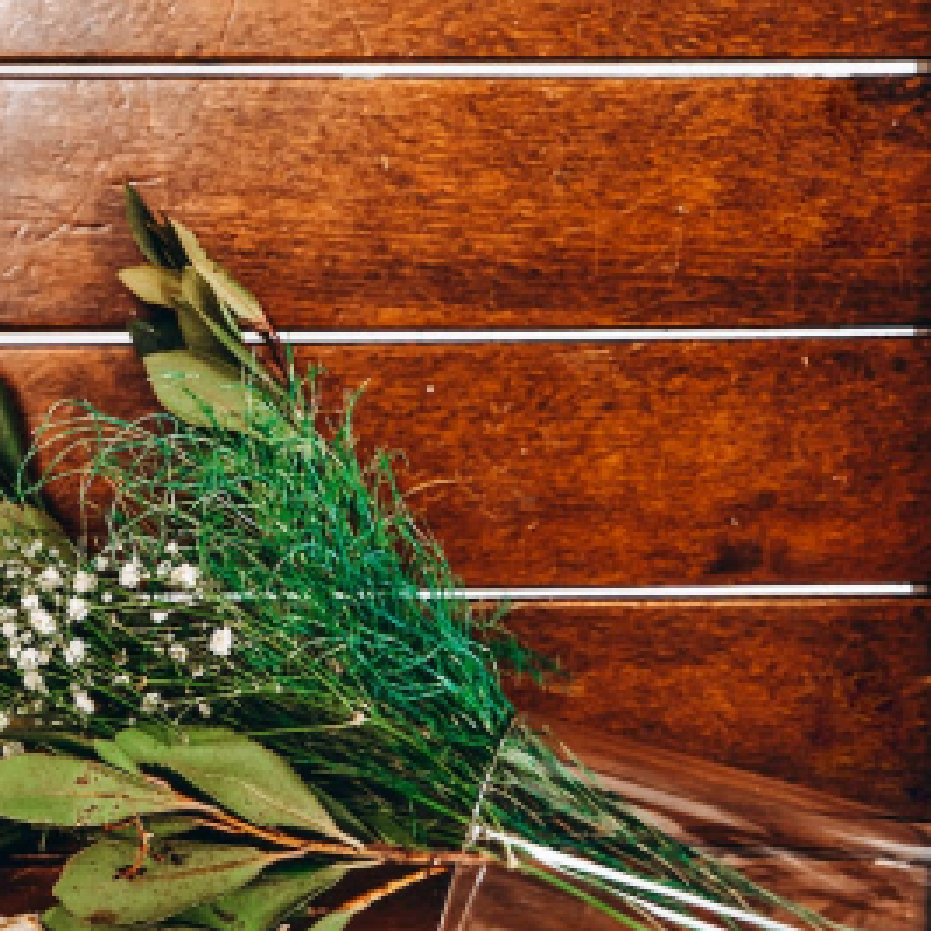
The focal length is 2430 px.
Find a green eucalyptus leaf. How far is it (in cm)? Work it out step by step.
Location: (232, 775)
Edge pixels: (120, 733), (341, 834)
Size in the image = sqrt((341 - 120)**2 + (834 - 733)**2) = 243 px
Physical size ~ 4.7 cm
Depth = focal length * physical size / size in the image = 2430 * 4.7 / 243 = 47.0 cm
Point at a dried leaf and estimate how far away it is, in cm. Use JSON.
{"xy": [68, 792], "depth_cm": 46.7}
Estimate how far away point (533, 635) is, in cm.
54.4
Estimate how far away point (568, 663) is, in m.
0.545
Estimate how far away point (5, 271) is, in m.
0.530
